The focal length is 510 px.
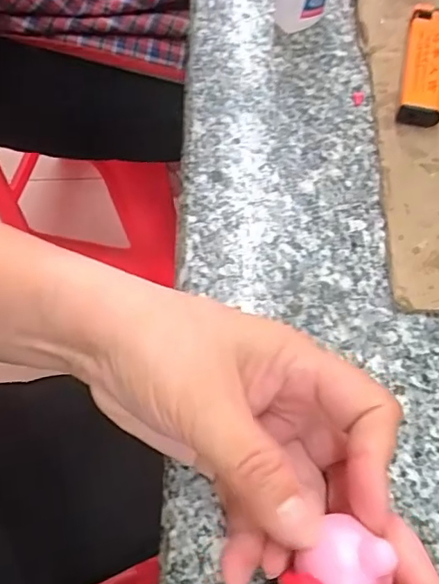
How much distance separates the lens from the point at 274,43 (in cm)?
31.9

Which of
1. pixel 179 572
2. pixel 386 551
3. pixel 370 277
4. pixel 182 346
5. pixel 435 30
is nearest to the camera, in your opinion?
pixel 386 551

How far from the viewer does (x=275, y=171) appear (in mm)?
280

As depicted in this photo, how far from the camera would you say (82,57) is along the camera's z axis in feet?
1.60

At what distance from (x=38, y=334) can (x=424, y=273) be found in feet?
0.59

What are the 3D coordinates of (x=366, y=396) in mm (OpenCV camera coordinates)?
(49, 35, 171)

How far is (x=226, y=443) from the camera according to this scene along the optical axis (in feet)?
0.53

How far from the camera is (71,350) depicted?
0.20 meters

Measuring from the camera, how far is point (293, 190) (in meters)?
0.28

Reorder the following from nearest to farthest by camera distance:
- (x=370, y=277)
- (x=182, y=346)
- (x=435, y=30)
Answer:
(x=182, y=346), (x=370, y=277), (x=435, y=30)

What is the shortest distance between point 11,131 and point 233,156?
0.34 m

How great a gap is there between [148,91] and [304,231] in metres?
0.31

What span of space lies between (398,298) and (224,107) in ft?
0.49

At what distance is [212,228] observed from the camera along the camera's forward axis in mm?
266

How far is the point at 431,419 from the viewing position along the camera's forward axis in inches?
8.85

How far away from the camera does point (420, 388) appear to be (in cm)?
23.1

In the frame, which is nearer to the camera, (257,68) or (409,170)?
(409,170)

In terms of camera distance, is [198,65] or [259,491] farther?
[198,65]

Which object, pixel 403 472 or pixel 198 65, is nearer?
pixel 403 472

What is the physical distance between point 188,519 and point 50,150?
475 millimetres

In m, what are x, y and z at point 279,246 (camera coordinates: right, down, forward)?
(0.030, -0.023, 0.261)

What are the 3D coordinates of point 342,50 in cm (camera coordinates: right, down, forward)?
(7.6, -14.9, 31.7)

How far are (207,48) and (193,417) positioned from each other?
24.6 cm
